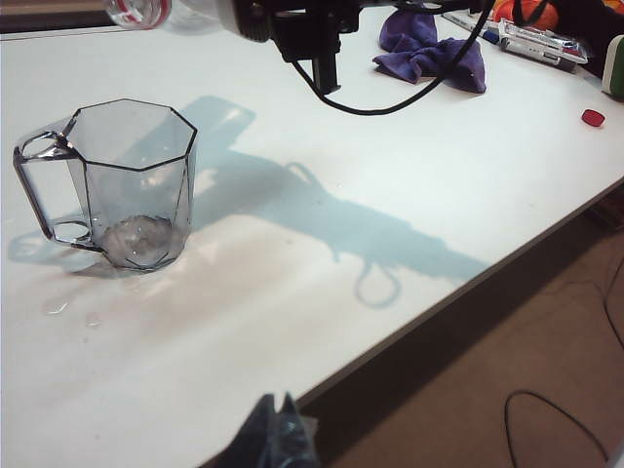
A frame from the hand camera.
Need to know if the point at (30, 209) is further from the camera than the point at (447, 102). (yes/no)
no
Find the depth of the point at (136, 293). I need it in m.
Looking through the camera, the point at (136, 293) is about 0.322 meters away.
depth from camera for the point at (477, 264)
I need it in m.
The distance from the camera to the point at (477, 264) is 0.417 meters.
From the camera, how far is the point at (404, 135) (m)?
Along the camera's viewing axis, the point at (404, 135) is 0.563 meters out.
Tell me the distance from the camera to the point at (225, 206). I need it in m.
Seen from the camera, the point at (225, 206) lies at a depth of 0.404 meters.
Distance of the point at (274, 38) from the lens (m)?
The point at (274, 38) sits 0.309 meters from the camera.
